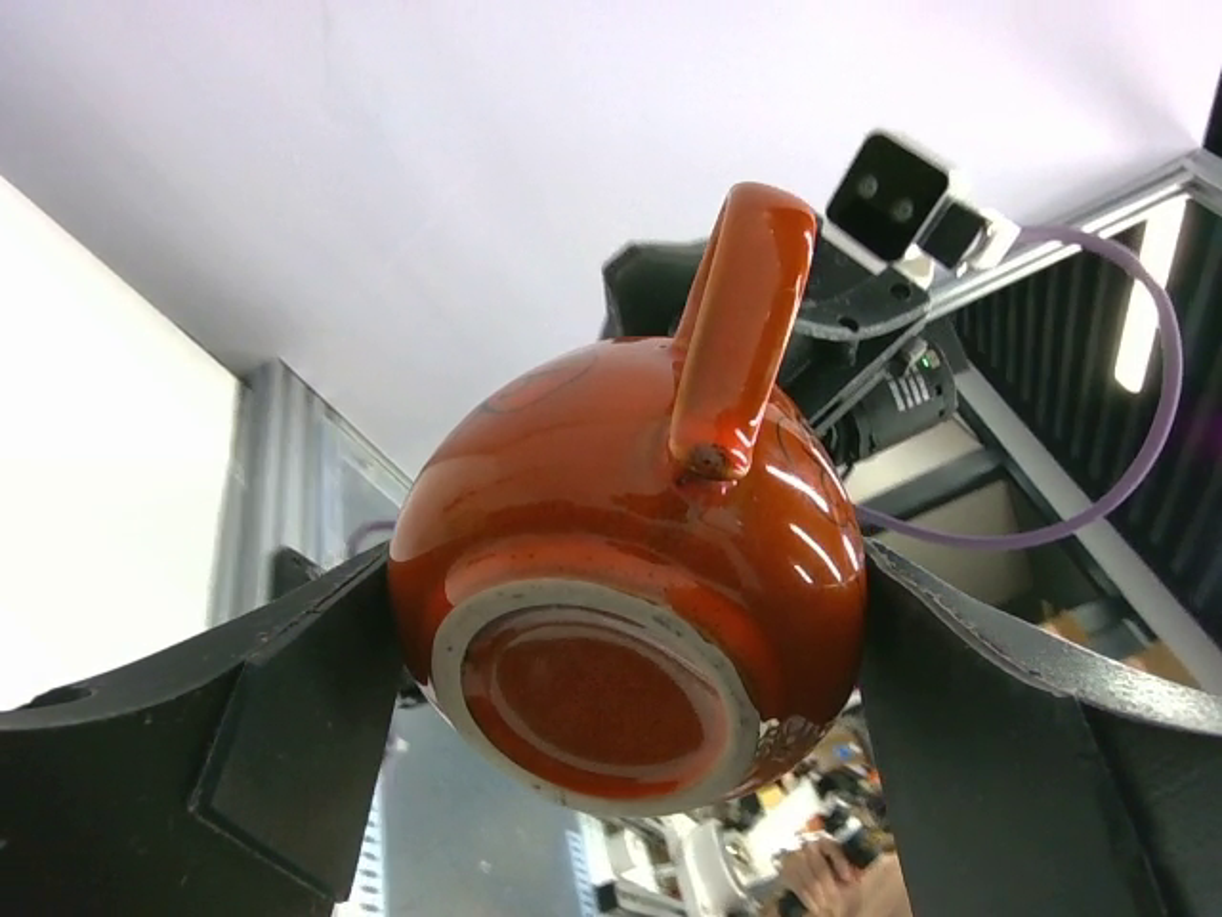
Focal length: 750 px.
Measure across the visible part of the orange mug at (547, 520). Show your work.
Physical size ≈ 6.8 cm
Endpoints: (391, 543), (837, 479)
Apparent size = √((837 − 391)² + (543 − 479)²) = 451 px
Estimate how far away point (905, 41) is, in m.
0.614
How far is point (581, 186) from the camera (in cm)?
63.8
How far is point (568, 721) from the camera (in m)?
0.112
